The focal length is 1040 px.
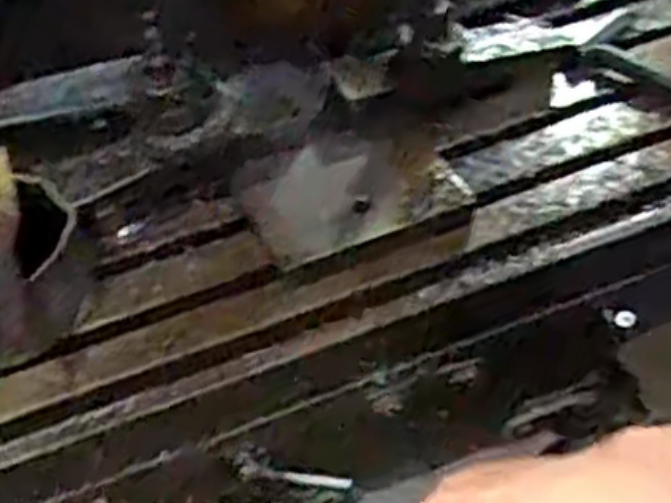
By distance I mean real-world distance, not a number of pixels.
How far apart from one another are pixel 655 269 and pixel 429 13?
22.6 cm

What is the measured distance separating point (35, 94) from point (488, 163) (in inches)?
12.94

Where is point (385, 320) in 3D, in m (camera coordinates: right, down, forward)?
(0.029, 0.041, 0.611)

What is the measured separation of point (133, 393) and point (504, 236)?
0.25 m

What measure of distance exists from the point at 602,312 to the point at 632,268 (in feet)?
0.12

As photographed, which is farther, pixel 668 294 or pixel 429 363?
pixel 668 294

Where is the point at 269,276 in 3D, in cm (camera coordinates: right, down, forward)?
(-4.0, 1.5, 62.7)

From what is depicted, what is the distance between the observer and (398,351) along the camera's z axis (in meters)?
0.63

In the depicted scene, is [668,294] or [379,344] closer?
[379,344]

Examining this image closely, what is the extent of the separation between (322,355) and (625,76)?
1.083 feet

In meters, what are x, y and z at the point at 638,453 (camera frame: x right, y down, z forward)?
(0.122, 0.081, 0.417)

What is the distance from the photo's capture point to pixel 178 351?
594 millimetres

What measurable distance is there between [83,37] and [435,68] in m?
0.35

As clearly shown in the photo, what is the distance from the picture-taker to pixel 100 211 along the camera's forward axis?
0.66m

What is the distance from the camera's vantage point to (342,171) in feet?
2.18

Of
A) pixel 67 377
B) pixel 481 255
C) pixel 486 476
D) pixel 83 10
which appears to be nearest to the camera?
pixel 486 476

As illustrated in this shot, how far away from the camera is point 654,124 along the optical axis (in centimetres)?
72.6

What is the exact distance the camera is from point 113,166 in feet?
2.19

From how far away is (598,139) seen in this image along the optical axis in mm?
718

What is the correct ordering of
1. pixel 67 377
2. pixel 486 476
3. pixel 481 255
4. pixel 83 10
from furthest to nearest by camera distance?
pixel 83 10, pixel 481 255, pixel 67 377, pixel 486 476

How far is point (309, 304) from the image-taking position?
61.7 cm

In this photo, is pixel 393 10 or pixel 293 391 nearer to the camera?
pixel 293 391

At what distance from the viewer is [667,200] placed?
0.67m
